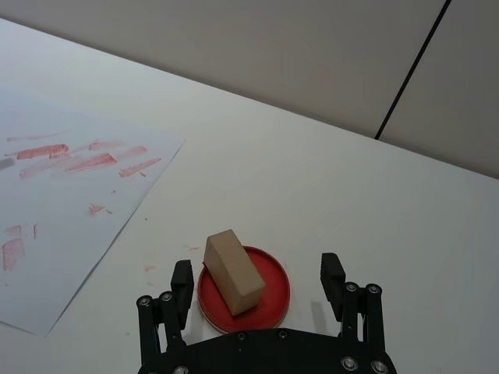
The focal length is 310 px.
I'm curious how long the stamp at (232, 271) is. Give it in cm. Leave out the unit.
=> 5.5
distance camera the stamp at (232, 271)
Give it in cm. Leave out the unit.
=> 19.6
